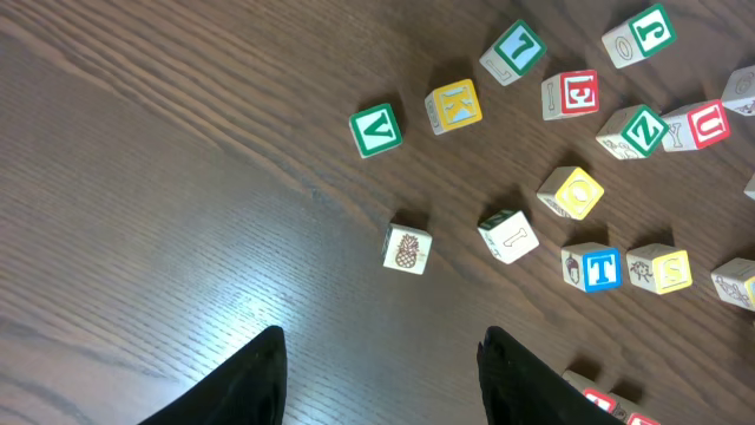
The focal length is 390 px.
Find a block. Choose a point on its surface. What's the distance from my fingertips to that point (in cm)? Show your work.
Where the fingertips would meet: pixel (376, 348), depth ~ 9.5 cm
Block: pixel (517, 48), depth ~ 27.3 cm
Ahead = object depth - fingertip depth = 27.3 - 9.5 = 17.8 cm
Right of the fingertips ~ 9.9 cm
Down from the fingertips ~ -15.1 cm
Distance = sqrt(ahead**2 + right**2 + down**2) = sqrt(17.8**2 + 9.9**2 + (-15.1)**2) = 25.4 cm
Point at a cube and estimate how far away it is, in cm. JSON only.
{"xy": [643, 36], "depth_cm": 28.0}
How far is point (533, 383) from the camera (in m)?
0.068
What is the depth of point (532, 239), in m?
0.287
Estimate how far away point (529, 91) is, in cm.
30.7
